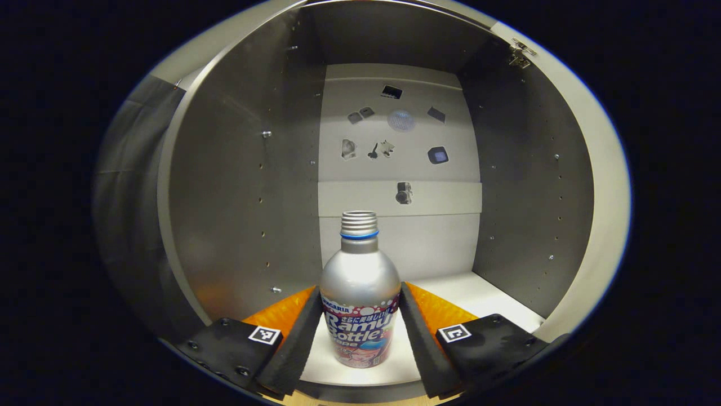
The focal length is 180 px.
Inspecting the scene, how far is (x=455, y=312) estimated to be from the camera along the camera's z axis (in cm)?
8.2

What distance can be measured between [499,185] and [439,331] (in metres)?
0.357

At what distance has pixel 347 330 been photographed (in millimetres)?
104

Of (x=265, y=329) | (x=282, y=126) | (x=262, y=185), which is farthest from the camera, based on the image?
(x=282, y=126)

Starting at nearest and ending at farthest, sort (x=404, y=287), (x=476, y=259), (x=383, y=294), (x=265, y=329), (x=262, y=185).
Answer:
(x=265, y=329), (x=383, y=294), (x=404, y=287), (x=262, y=185), (x=476, y=259)

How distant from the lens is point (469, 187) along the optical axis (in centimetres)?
35.4

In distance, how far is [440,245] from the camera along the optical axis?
0.361 m

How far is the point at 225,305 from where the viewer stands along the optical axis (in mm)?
81

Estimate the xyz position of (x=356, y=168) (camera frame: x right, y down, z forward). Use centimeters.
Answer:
(-0.6, -8.5, 36.6)

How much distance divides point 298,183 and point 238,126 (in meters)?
0.153

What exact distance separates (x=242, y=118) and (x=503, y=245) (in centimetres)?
45.2

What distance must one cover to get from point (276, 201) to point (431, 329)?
0.191 metres

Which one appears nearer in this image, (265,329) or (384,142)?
(265,329)

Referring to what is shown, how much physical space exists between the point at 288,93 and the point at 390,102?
275 mm

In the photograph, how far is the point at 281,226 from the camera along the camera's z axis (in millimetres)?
194

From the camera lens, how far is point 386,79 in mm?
368

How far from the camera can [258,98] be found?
0.401ft

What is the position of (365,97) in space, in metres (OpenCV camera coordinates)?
(0.016, -0.298, 0.369)

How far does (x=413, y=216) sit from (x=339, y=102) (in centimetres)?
34.9

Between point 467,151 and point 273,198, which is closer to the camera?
point 273,198

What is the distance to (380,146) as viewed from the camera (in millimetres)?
366

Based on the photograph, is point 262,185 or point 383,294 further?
point 262,185

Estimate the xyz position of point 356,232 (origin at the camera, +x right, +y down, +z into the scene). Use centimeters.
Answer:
(-0.2, 2.1, 11.7)
